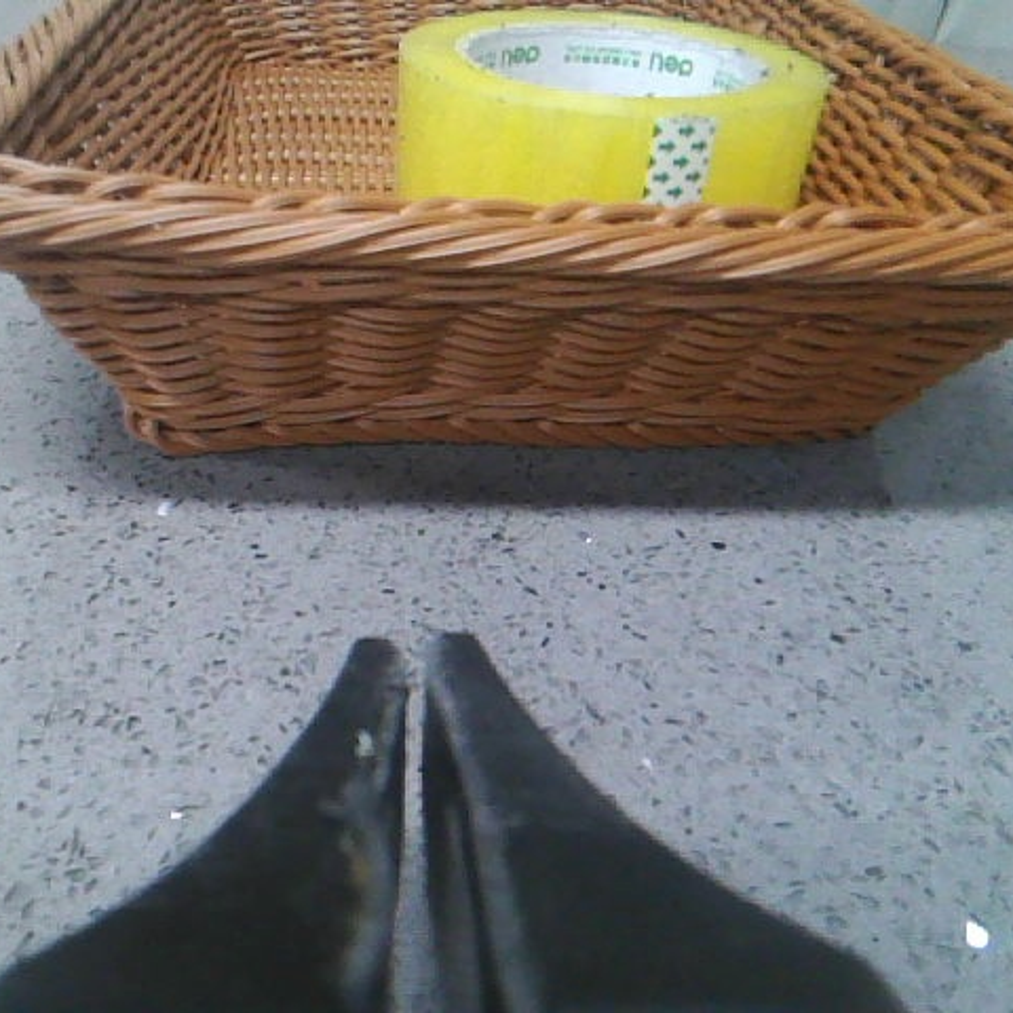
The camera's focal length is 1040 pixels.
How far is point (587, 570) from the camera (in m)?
0.207
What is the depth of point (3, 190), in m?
0.169
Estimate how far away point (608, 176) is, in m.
0.240
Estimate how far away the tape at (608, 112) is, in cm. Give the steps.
Actual size: about 10.4 cm
Opposite edges: (397, 104), (819, 111)
Apparent size = sqrt((819 - 397)^2 + (111 - 104)^2) = 422 px
Distance from the camera = focal length * actual size / apparent size = 1040 * 10.4 / 422 = 25.6 cm
